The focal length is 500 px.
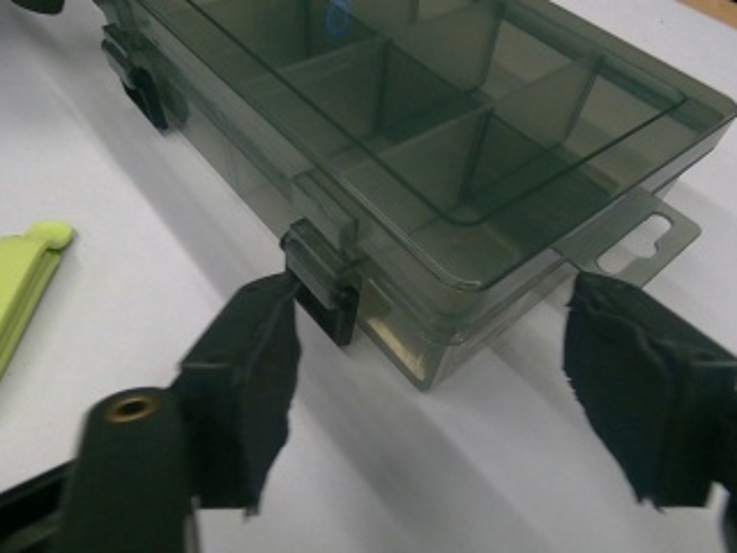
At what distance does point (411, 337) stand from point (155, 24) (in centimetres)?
12.4

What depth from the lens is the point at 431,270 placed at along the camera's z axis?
3.87 inches

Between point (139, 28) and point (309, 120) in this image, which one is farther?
point (139, 28)

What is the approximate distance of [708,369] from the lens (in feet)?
0.21

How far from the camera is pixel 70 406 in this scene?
13.1cm

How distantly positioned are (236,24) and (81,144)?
0.07m

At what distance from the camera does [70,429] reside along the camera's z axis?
12.8 centimetres

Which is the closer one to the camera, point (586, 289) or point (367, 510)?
point (586, 289)

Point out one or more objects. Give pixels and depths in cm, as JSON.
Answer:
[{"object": "dark latch", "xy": [325, 291], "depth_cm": 12.6}]

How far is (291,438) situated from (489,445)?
0.170 feet

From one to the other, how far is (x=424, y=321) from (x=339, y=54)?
101 mm

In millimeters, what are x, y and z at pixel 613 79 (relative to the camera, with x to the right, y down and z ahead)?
(88, -71, 175)

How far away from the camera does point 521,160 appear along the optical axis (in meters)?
0.15

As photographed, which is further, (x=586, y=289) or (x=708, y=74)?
(x=708, y=74)

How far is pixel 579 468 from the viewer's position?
0.420 feet

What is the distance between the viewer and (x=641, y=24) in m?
0.28

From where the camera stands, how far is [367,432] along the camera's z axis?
131 mm

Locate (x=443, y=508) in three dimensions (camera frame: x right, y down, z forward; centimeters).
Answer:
(1.8, 5.7, 12.1)
